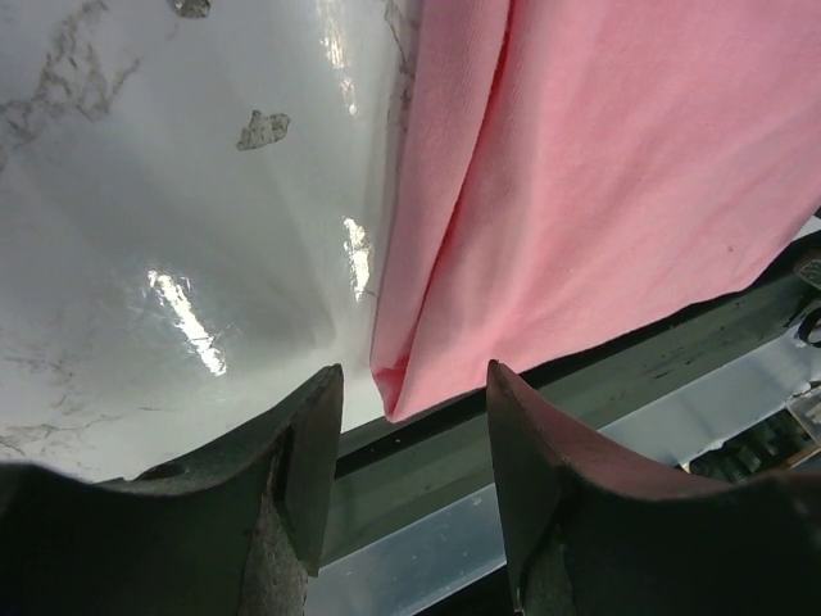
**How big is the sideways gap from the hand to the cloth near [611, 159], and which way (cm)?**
Right: 5.5 cm.

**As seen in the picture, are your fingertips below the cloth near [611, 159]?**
Yes.

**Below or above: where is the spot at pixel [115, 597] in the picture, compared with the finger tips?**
Below.

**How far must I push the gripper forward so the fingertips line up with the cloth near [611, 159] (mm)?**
38 mm.

